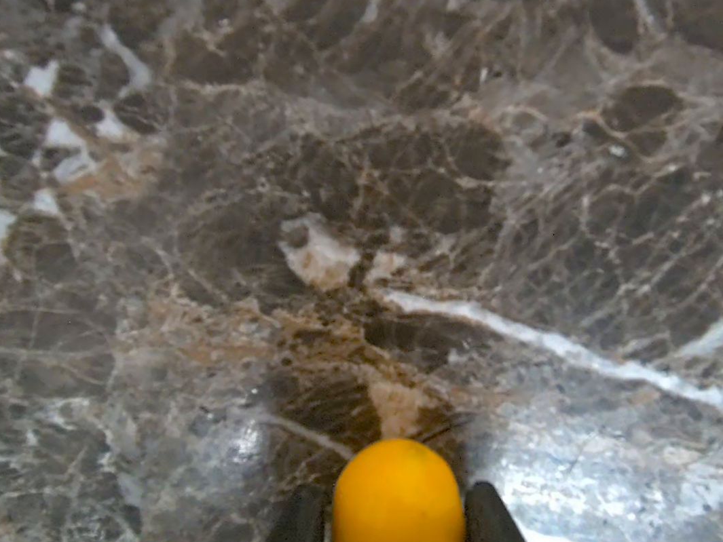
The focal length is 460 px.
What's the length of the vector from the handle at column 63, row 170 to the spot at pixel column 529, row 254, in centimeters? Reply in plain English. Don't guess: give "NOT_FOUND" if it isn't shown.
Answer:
NOT_FOUND
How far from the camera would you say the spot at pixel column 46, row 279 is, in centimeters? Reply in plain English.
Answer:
In this image, the depth of the spot at pixel column 46, row 279 is roughly 10 cm.
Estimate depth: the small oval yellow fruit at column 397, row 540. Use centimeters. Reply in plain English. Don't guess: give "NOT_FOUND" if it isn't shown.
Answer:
The picture puts the small oval yellow fruit at column 397, row 540 at a depth of 8 cm.
